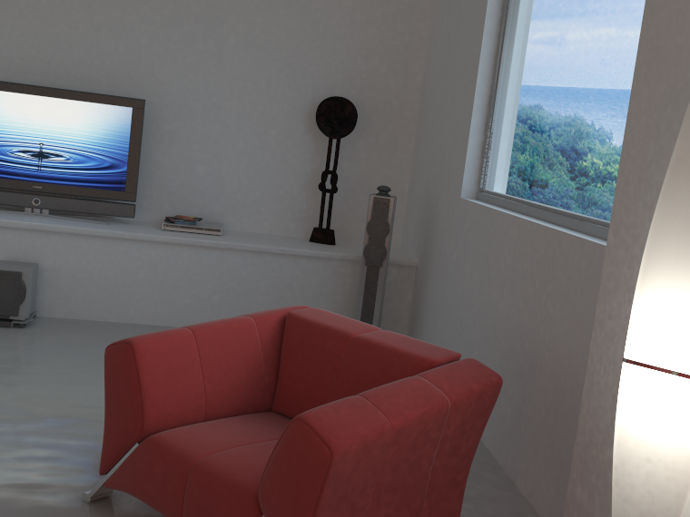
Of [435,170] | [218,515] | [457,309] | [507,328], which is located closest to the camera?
[218,515]

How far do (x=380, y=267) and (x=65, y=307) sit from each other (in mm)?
2197

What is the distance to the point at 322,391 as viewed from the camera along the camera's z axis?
123 inches

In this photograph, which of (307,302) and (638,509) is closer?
(638,509)

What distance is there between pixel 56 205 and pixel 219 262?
1261 millimetres

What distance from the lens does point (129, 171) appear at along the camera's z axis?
19.4ft

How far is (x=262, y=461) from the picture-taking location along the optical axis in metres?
2.70

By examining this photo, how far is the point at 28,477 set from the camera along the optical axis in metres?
3.27

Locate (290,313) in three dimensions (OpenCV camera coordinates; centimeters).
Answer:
(-23, 23, 340)

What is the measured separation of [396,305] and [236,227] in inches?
55.5

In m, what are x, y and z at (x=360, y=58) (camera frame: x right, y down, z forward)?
(0.12, -1.57, 6.25)

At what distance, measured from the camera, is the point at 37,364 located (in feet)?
15.3

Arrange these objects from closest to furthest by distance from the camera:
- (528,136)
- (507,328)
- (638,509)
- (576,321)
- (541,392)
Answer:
(638,509) < (576,321) < (541,392) < (507,328) < (528,136)

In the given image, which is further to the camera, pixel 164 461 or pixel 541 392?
pixel 541 392

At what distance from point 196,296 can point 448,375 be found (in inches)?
130

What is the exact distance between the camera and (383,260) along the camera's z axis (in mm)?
5560

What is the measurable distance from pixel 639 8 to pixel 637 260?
52.4 inches

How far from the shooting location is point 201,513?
2.59 meters

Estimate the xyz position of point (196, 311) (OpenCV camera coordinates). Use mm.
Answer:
(-1055, 377, 5807)

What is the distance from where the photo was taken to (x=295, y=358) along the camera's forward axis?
3.25 meters

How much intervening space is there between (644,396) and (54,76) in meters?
5.27

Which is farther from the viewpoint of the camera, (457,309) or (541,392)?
(457,309)

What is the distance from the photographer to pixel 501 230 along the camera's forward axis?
421cm
